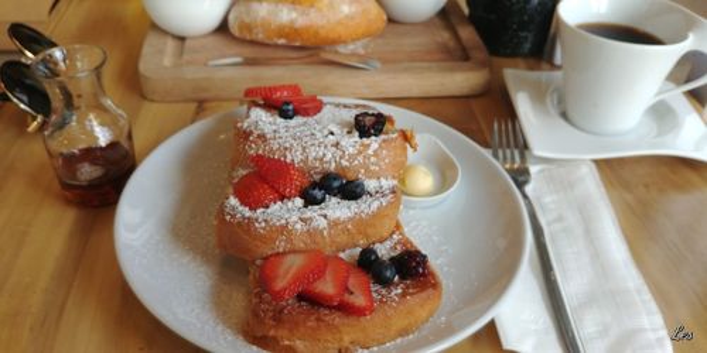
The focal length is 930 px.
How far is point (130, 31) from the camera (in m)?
0.801
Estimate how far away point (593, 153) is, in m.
0.640
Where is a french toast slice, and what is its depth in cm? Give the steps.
Pixel: (308, 223)
Endpoints: (217, 236), (399, 209)
Apparent size = sqrt((399 - 217)**2 + (236 - 209)**2) = 184 px
Physical size ~ 10.7 cm
Depth = focal length * physical size / apparent size = 930 * 10.7 / 184 = 54.1 cm
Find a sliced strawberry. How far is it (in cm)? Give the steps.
Pixel: (291, 273)
Endpoints: (262, 284), (325, 259)
Apparent size = sqrt((325 - 262)**2 + (284 - 259)**2) = 68 px
Physical size ~ 3.7 cm
Depth = focal length * physical size / apparent size = 930 * 3.7 / 68 = 50.6 cm
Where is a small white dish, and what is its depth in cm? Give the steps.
Pixel: (436, 168)
Endpoints: (431, 205), (436, 137)
Apparent size = sqrt((436 - 431)**2 + (205 - 137)**2) = 68 px
Physical size ~ 4.6 cm
Depth = focal length * physical size / apparent size = 930 * 4.6 / 68 = 62.9 cm
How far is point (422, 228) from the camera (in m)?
0.587
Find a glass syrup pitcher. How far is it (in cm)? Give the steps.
Pixel: (84, 126)
Endpoints: (64, 47), (103, 204)
Apparent size = sqrt((103 - 64)**2 + (204 - 47)**2) = 162 px
Physical size ~ 10.5 cm
Depth = focal length * physical size / apparent size = 930 * 10.5 / 162 = 60.3 cm
